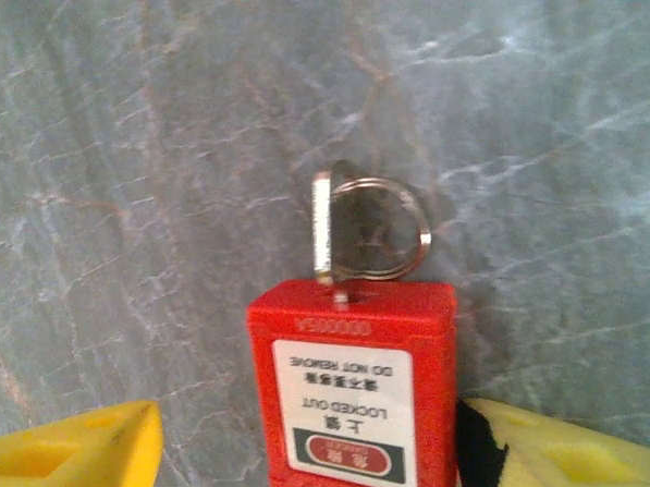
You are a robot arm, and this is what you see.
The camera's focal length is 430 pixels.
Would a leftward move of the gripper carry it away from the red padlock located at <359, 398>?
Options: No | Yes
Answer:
Yes
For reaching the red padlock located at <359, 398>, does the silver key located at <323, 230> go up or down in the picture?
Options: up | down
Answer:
down
